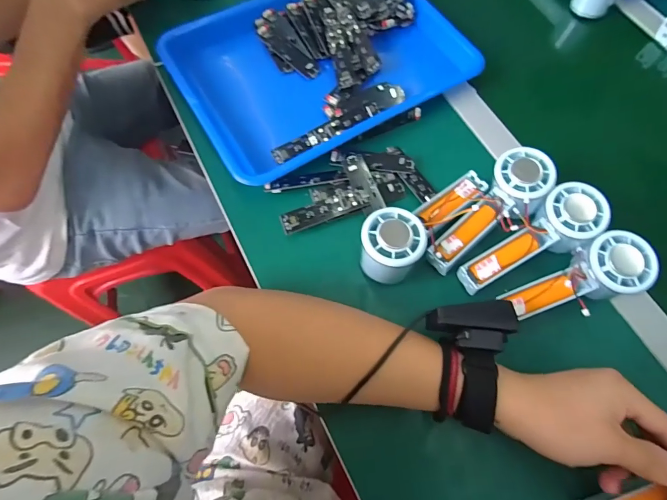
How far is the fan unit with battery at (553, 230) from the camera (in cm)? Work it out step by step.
Edges: (458, 280), (603, 195)
True size ≈ 16.9 cm
Size in pixels = sqrt((603 - 458)^2 + (280 - 195)^2) = 168 px
Focal length ≈ 380 px
Depth = focal length * true size / size in pixels = 380 * 16.9 / 168 = 38.2 cm
